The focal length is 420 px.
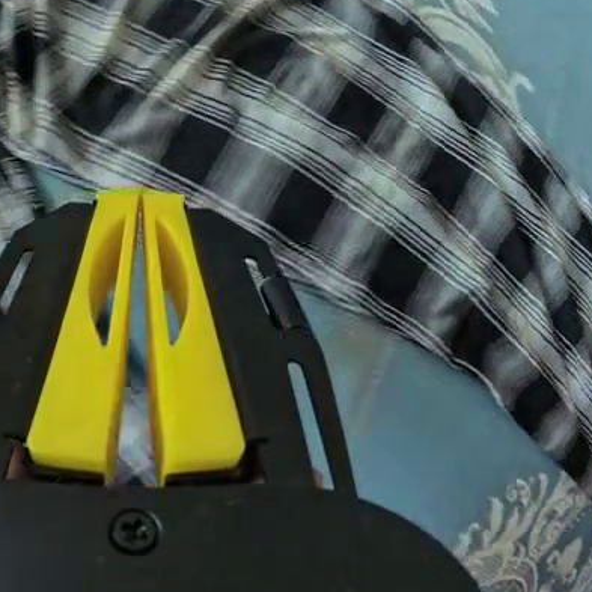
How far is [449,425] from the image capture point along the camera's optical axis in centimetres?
29.0

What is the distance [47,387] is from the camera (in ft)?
0.202

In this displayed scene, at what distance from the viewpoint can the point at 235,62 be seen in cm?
25.6

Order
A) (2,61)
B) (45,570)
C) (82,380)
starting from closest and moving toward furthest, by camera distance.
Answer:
(45,570) < (82,380) < (2,61)

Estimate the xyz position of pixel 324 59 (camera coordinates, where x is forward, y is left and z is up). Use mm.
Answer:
(272, -29, 161)

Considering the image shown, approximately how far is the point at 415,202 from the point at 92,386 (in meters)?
0.257

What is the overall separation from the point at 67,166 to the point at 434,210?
243 millimetres

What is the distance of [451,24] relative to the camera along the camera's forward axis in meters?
0.309

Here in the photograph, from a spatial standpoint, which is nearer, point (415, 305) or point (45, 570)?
point (45, 570)

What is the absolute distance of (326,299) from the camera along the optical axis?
0.267 m

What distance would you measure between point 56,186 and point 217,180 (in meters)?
0.102

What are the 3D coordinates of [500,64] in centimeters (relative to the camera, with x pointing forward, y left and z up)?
(31.9, -18.9, 17.8)

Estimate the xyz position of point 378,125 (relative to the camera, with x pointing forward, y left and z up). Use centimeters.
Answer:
(28.1, -6.2, 11.2)

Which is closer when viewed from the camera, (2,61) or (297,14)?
(2,61)

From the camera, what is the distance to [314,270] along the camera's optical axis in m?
0.261

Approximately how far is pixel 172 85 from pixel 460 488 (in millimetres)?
342

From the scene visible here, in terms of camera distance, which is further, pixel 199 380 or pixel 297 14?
pixel 297 14

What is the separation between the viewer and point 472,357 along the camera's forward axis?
0.961ft

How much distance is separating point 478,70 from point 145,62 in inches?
10.44

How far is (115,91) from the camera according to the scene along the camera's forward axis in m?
0.234

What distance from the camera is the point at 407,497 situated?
0.282m

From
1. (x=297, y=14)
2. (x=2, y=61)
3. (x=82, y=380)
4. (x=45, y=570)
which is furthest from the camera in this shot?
(x=297, y=14)

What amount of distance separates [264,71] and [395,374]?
0.703 ft
